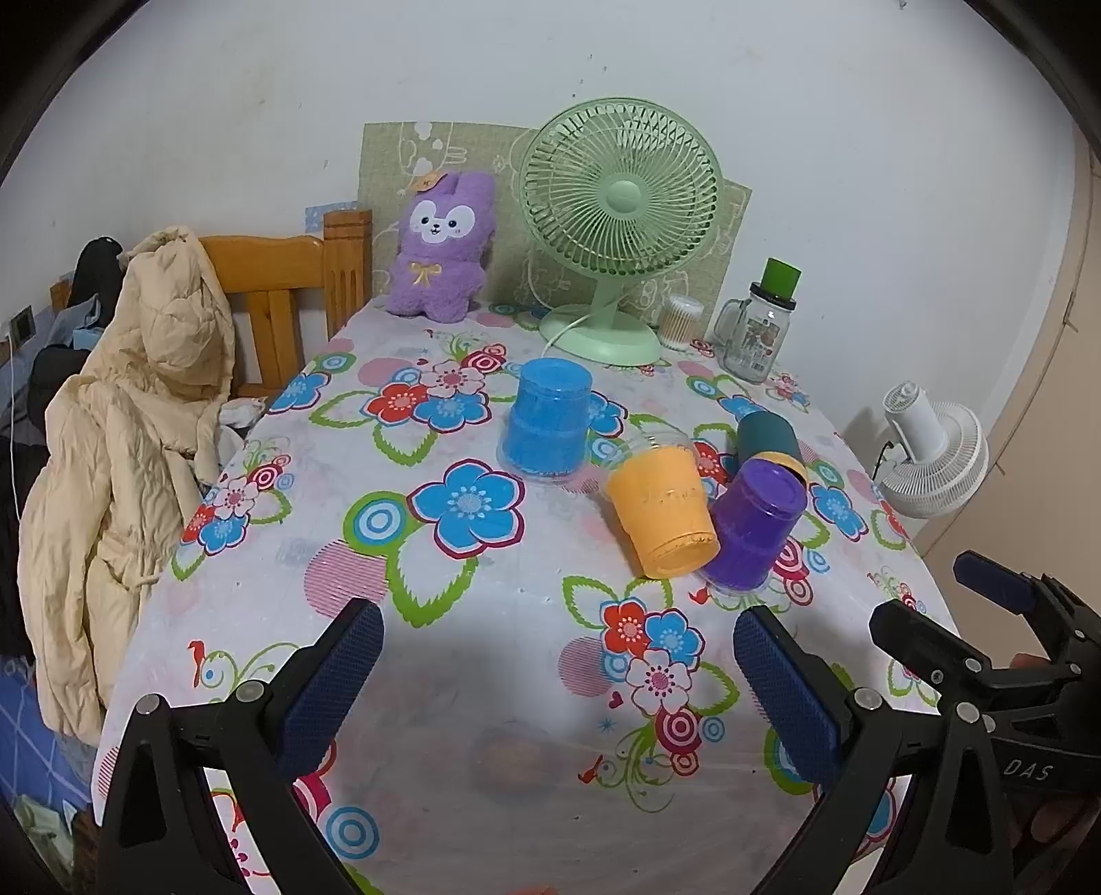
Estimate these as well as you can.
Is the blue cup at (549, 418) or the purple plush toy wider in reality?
purple plush toy

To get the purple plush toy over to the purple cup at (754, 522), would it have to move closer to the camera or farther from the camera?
closer

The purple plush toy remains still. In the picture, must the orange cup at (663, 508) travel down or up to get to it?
up

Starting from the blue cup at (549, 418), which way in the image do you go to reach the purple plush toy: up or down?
up

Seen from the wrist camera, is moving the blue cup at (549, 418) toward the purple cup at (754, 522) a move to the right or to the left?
right

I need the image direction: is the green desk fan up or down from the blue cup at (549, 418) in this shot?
up

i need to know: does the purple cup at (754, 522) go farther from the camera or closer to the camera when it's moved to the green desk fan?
farther

